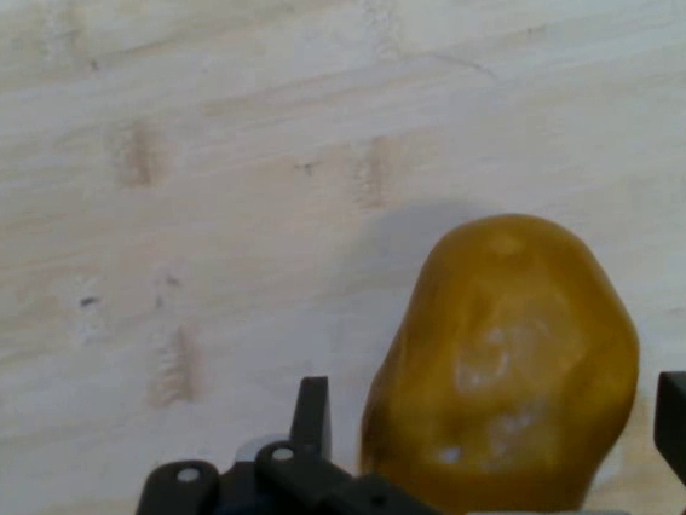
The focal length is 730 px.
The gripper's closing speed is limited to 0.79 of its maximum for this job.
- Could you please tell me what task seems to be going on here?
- The gripper seems to be positioned to pick up the object between its fingers.
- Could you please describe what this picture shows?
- A glossy, yellowish-brown lumpy object sits on a pale wood-grain surface, with black gripper fingers on either side of it.
- Tell me how far into the scene the potato seen at (506, 365) sits, measured from the camera.
- 168 mm.
- Is the camera closer to the spot at (662, 393) than to the spot seen at (208, 162)?
- Yes.
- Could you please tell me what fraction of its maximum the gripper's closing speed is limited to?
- 0.79 of its maximum
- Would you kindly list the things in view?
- A shiny yellowish-brown, potato-like object, black gripper parts and a pale wood-grain surface are in view.
- The spot at (299, 68) is it farther from camera than the spot at (571, 485)?
- Yes.
